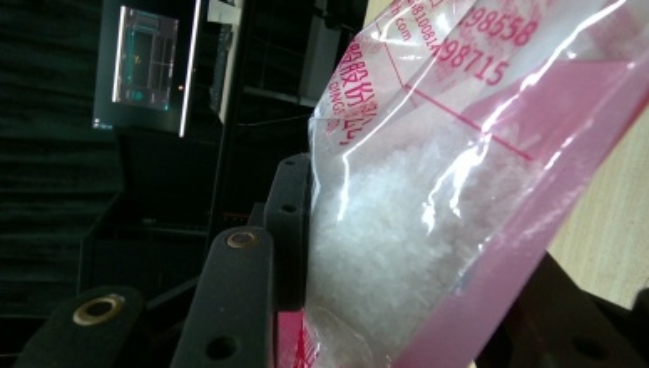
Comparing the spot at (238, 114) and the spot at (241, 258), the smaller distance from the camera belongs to the spot at (241, 258).
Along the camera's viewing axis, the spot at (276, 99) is 66 in out.
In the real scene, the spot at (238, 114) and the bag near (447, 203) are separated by 47 in, point to point.
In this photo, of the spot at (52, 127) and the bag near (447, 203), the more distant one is the spot at (52, 127).
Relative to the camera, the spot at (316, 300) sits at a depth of 3 in.
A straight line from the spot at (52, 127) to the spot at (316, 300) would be 88 in long.
